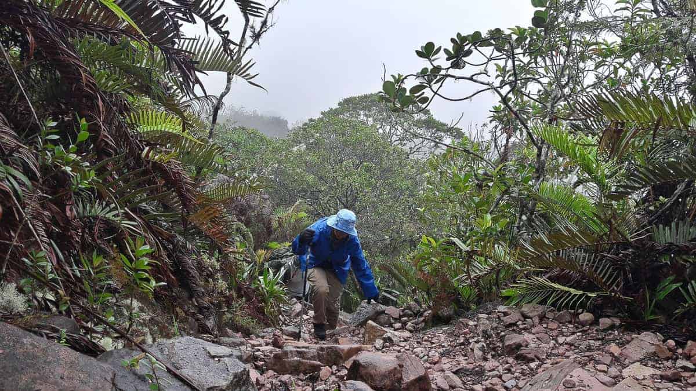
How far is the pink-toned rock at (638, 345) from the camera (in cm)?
297.3
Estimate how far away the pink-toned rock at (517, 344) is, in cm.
344.9
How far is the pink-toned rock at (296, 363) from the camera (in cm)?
294.9
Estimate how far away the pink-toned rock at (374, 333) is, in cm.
470.7
